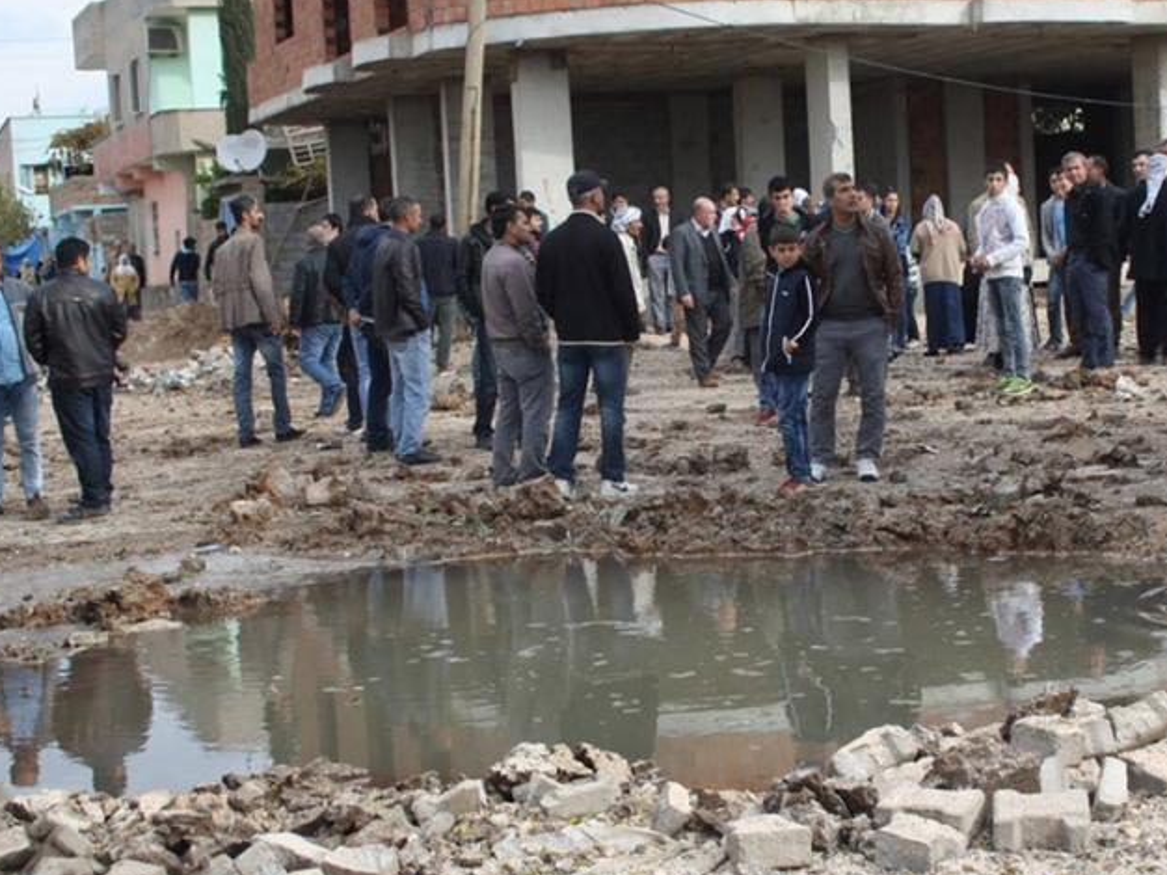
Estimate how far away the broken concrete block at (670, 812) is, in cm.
498.4
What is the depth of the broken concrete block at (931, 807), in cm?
475.0
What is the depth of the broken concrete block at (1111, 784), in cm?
489.5
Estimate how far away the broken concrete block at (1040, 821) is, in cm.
467.6
